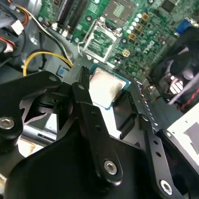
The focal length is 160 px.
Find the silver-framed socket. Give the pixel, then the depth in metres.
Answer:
(100,41), 0.305 metres

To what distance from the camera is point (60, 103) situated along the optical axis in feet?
0.359

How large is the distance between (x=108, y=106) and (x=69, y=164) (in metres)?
0.102

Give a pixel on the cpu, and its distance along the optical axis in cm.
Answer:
(104, 87), 15.1 cm

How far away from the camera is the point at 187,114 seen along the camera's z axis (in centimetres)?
20.1

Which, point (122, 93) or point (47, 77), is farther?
point (122, 93)

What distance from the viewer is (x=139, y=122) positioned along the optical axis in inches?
4.66

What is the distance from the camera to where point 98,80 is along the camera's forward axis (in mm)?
147

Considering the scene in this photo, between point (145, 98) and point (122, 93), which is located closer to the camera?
point (122, 93)

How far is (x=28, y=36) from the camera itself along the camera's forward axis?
1.008 feet

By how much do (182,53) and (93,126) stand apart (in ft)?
0.689

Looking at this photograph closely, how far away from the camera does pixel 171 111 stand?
9.50 inches

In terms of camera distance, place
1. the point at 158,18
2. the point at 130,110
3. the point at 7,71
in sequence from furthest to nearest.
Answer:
the point at 7,71 > the point at 158,18 > the point at 130,110

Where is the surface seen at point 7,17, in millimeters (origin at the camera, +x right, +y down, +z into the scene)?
(-126, -112, 216)

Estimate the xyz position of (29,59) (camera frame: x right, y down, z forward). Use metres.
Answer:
(-0.115, -0.066, 0.264)

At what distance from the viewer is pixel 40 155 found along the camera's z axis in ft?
0.206

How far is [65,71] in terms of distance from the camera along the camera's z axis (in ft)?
1.138

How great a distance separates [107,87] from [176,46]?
0.171 m

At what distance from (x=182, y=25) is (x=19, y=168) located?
12.96 inches
